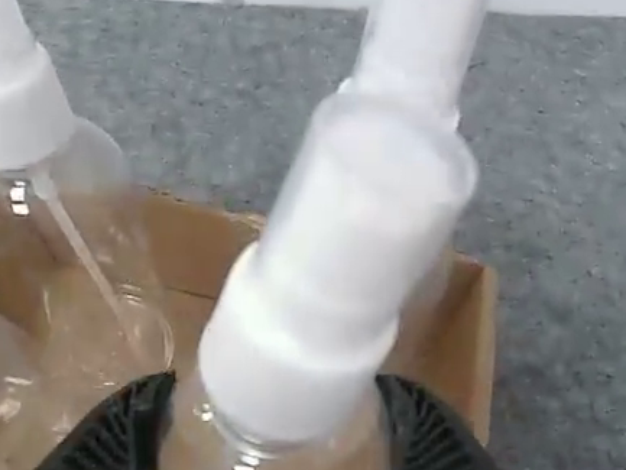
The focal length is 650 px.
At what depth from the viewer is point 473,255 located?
0.29 metres

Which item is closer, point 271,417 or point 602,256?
point 271,417

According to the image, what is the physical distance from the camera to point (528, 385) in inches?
10.02

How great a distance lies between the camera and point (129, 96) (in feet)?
1.11

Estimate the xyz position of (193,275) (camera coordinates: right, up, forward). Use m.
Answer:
(-0.047, -0.016, 0.256)

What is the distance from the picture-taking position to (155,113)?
33.1 centimetres

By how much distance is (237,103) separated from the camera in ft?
1.11

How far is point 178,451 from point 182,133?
0.24 meters

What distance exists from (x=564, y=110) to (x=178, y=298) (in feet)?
0.74

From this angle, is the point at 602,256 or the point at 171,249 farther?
the point at 602,256

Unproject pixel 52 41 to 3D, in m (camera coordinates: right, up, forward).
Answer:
(-0.142, 0.106, 0.360)

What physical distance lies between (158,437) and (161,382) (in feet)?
0.04

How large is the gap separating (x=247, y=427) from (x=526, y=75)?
1.035 feet

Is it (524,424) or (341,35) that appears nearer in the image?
(524,424)

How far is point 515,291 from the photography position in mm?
280

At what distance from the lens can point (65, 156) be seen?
0.16 m

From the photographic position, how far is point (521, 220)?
30.3 centimetres

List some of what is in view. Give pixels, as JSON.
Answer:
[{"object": "clear bottle", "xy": [311, 347]}]
